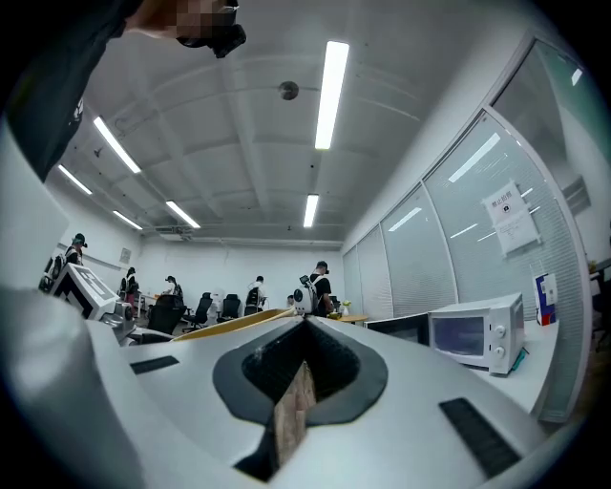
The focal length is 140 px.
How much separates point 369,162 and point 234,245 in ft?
13.739

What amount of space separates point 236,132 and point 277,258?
3201 millimetres

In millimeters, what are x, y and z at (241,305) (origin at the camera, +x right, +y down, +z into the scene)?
(-1792, 1610, 3603)

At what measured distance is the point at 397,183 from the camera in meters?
1.817

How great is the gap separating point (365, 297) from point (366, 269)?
1.842 ft

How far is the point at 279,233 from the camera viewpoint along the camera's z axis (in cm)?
430.4

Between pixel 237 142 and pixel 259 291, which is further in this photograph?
pixel 259 291

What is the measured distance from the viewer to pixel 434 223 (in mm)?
1228

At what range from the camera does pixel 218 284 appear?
3.760 m

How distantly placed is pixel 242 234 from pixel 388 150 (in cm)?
421.1

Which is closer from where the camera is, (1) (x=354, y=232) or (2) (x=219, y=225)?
(1) (x=354, y=232)

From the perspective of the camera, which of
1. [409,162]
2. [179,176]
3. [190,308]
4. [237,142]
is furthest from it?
[190,308]

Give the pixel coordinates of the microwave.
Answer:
(477, 334)

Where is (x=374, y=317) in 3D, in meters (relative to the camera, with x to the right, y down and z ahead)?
(1.215, 1.273, 2.294)

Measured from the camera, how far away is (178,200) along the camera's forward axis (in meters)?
3.221

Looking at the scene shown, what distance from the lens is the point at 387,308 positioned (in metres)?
1.981

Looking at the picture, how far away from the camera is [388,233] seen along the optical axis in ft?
6.876

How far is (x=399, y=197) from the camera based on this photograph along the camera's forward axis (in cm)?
179.5
